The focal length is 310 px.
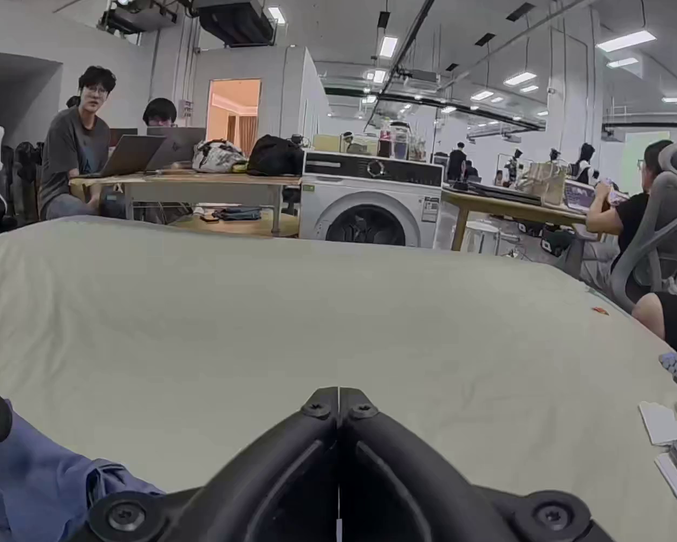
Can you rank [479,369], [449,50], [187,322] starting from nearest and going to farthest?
[479,369]
[187,322]
[449,50]

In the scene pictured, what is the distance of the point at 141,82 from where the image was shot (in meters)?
4.285

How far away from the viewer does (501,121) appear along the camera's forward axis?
6.585 metres

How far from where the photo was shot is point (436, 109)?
7.037 metres

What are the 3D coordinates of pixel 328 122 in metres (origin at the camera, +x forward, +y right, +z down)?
(7.418, -0.260, -3.855)

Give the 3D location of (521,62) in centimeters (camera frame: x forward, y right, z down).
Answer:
(538.8, 443.0, -493.1)

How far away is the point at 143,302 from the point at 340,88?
832.7 cm

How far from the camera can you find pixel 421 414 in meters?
0.305

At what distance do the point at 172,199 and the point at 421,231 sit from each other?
113.2cm

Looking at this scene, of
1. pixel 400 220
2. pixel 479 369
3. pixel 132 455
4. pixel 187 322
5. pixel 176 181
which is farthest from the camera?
pixel 400 220

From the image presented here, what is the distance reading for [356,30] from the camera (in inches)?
250.57

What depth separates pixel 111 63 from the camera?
11.421ft

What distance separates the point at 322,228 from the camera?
128.2cm

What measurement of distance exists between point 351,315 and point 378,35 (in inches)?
339.64

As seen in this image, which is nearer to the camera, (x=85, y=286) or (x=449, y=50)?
(x=85, y=286)

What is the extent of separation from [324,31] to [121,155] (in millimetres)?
7906

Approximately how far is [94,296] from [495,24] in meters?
9.231

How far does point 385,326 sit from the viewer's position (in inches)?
19.16

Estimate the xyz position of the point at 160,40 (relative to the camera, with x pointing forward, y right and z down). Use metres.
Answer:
(4.096, -3.399, -4.321)

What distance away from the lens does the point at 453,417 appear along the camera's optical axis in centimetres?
30.2

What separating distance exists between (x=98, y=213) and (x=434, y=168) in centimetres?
161.2

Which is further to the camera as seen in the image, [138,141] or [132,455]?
[138,141]
